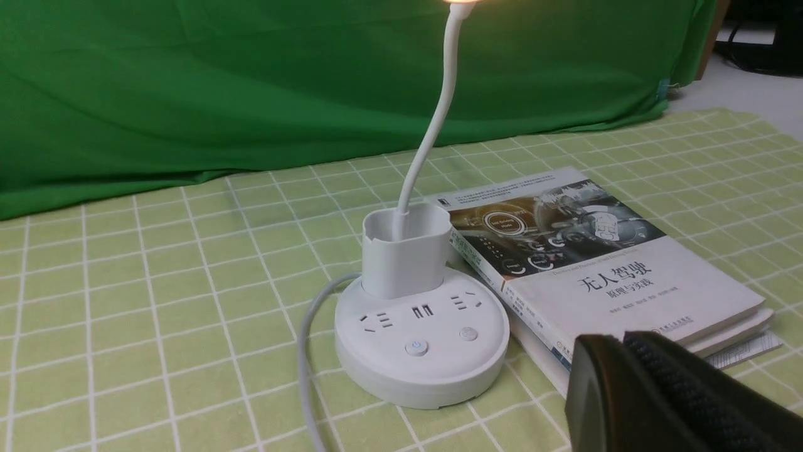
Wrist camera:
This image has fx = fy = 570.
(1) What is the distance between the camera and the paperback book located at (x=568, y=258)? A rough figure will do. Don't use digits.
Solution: Fifty centimetres.
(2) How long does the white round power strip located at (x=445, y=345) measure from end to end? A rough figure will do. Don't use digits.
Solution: Thirteen centimetres.
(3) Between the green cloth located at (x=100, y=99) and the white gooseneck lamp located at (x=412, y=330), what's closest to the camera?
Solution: The white gooseneck lamp.
